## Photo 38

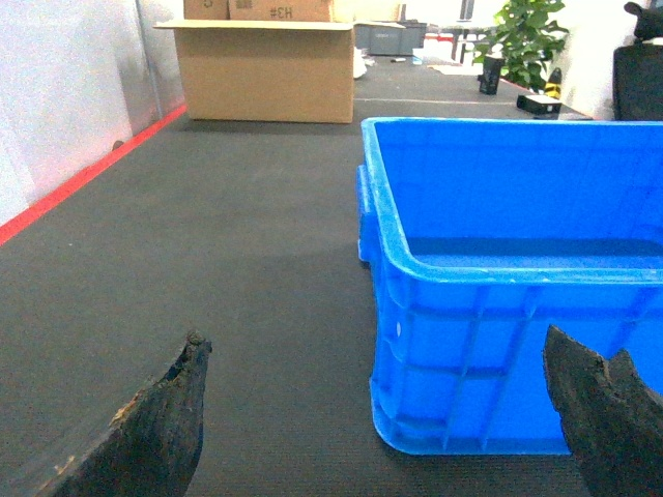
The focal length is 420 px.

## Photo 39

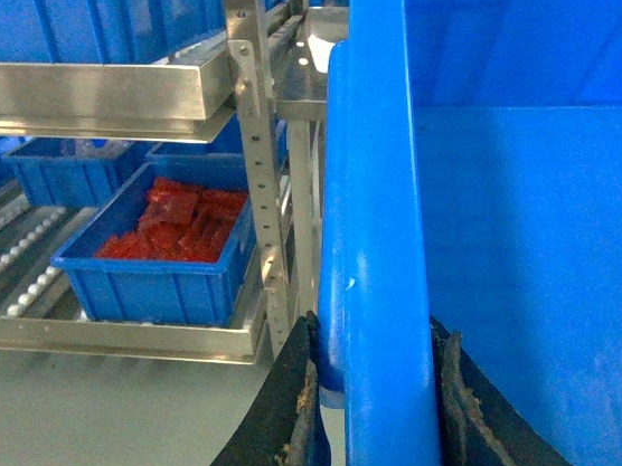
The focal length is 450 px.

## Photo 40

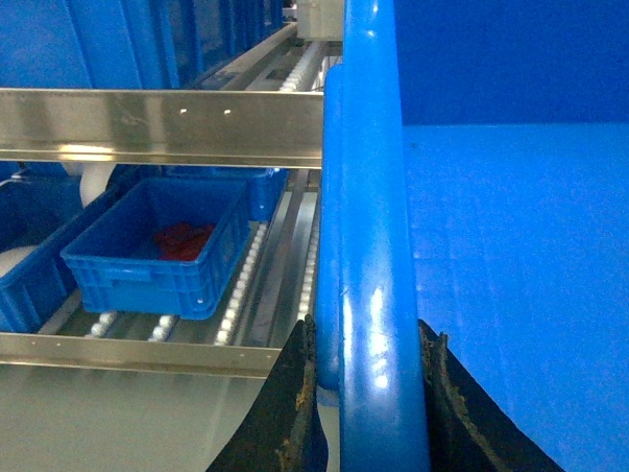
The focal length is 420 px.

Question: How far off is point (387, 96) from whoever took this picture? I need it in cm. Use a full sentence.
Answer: The z-distance from the camera to point (387, 96) is 11.1 cm.

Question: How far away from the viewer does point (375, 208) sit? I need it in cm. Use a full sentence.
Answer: From the viewpoint of this photo, point (375, 208) is 9.3 cm away.

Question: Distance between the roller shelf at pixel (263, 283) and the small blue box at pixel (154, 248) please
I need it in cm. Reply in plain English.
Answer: Straight-line distance, the roller shelf at pixel (263, 283) to the small blue box at pixel (154, 248): 36.3 cm.

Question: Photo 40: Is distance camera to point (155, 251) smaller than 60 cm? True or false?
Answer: False

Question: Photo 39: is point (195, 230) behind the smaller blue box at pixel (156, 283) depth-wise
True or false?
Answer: True

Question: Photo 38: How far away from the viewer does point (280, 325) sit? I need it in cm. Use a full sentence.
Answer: Point (280, 325) appears at a camera distance of 42.7 cm.

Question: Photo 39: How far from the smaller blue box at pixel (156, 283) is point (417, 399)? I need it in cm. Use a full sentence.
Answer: The distance from point (417, 399) to the smaller blue box at pixel (156, 283) is 86.2 cm.

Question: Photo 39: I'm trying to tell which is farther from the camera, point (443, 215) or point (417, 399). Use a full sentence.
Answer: Between point (417, 399) and point (443, 215), the one that lies farther from the camera is point (443, 215).

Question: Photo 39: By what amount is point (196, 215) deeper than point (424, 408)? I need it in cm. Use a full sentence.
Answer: The extra depth of point (196, 215) over point (424, 408) is 107.4 cm.

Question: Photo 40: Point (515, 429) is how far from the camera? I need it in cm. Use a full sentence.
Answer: From where the picture was taken, point (515, 429) is about 6.5 cm away.

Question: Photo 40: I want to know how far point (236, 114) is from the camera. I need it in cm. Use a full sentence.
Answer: Point (236, 114) sits 54.4 cm from the camera.

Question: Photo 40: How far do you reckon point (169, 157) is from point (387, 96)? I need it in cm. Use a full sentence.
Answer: Point (387, 96) lies at a distance from point (169, 157) of about 49.4 cm.

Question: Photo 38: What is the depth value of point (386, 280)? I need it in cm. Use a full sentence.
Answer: In camera coordinates, point (386, 280) has a depth of 25.8 cm.

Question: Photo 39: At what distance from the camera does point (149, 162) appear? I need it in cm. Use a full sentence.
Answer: The image puts point (149, 162) at a depth of 122.7 cm.

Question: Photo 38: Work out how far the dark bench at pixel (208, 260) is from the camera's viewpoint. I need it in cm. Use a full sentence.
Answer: The estimated depth of the dark bench at pixel (208, 260) from the camera is 53.2 cm.

